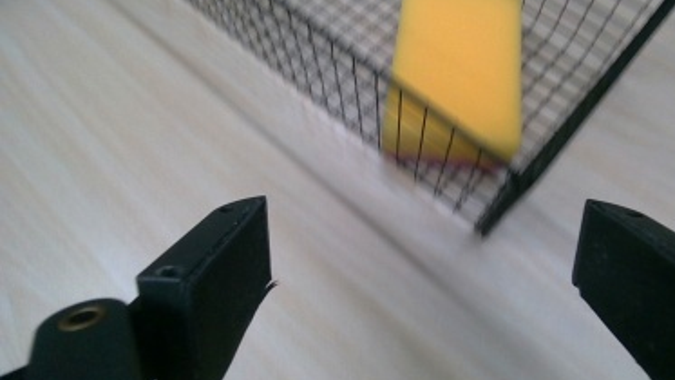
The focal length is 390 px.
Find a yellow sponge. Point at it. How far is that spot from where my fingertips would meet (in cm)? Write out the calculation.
Where the fingertips would meet: pixel (413, 218), depth: about 11.2 cm
Yellow sponge: pixel (458, 33), depth: about 22.0 cm
Ahead = object depth - fingertip depth = 22.0 - 11.2 = 10.8 cm
Right of the fingertips: about 3.4 cm
Down from the fingertips: about -9.6 cm
Distance = sqrt(ahead^2 + right^2 + down^2) = sqrt(10.8^2 + 3.4^2 + (-9.6)^2) = 14.8 cm
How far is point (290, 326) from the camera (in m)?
0.192
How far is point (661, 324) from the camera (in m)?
0.069
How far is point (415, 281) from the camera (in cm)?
19.9
